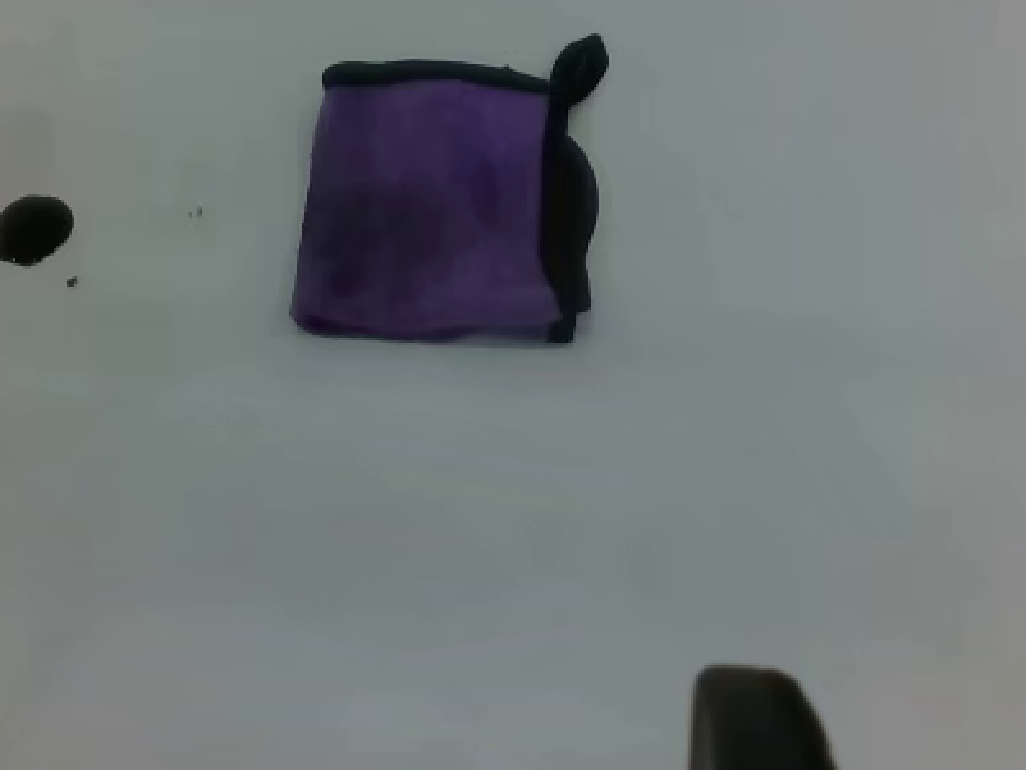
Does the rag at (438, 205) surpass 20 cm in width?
no

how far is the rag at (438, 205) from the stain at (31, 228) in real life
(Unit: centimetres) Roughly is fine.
roughly 16 cm

